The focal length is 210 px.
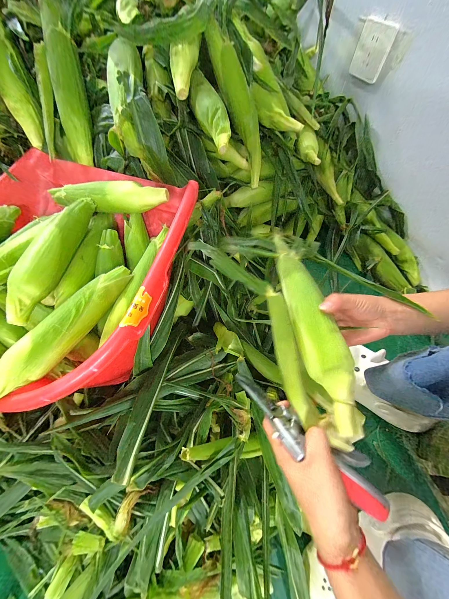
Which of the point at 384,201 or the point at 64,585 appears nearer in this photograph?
the point at 64,585

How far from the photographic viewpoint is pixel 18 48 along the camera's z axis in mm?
387

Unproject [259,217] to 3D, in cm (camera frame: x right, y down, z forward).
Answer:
(10.3, -24.3, 60.9)

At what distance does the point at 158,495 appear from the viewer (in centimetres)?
31.7

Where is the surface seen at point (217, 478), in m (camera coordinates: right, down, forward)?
(-0.012, 0.303, 0.351)

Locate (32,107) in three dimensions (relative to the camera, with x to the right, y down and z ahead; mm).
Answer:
(-389, -390, 420)

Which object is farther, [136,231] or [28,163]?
[28,163]

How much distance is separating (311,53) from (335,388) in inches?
35.78

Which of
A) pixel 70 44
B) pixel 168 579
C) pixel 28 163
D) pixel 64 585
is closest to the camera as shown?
pixel 168 579

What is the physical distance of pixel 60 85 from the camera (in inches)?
15.38

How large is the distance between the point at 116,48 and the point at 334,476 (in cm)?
71.3

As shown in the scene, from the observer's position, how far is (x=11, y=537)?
1.174ft

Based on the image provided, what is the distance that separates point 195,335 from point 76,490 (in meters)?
0.32

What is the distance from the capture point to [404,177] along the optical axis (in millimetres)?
565

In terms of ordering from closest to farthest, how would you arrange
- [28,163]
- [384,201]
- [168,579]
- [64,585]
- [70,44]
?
[168,579]
[64,585]
[70,44]
[28,163]
[384,201]

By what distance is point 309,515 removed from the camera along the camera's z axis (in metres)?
0.21

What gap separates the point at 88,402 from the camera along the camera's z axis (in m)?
0.43

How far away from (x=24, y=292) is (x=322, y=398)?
0.43 m

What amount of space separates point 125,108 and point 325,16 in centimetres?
50.9

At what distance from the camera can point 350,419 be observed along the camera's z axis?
0.797 ft

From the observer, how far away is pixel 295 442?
232mm

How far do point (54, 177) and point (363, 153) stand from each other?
79.4cm

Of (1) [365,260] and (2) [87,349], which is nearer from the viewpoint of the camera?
(2) [87,349]
